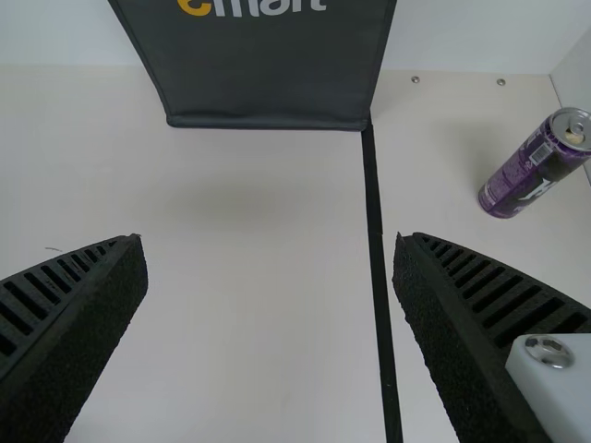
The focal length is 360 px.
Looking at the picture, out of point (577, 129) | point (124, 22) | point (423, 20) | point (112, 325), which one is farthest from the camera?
point (423, 20)

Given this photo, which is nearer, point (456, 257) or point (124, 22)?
point (456, 257)

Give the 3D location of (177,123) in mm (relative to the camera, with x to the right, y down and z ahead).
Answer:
(-174, -144, 531)

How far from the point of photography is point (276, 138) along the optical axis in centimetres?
53.3

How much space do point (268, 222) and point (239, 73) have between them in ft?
0.627

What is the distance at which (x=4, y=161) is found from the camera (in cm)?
51.0

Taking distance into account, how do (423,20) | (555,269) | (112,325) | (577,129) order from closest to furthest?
(112,325)
(577,129)
(555,269)
(423,20)

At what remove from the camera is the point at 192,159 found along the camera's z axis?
0.516 metres

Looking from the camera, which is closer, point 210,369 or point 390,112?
point 210,369

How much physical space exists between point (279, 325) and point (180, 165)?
0.262 m

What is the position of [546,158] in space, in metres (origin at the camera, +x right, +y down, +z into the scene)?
(0.257, -0.065, 0.370)

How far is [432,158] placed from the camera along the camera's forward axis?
0.524 m

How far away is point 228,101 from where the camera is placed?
19.71 inches

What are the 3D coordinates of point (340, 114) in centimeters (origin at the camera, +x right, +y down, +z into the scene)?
(6.4, -15.4, 52.4)

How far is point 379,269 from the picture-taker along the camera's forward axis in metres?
0.451

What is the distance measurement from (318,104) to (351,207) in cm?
15.1

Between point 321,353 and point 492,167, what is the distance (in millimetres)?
358

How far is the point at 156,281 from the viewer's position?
0.439m

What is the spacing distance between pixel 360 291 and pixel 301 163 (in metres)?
0.196

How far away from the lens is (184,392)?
15.27 inches

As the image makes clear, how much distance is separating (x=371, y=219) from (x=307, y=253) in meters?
0.099

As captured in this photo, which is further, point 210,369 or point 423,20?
point 423,20

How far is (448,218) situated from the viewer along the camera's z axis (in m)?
0.483
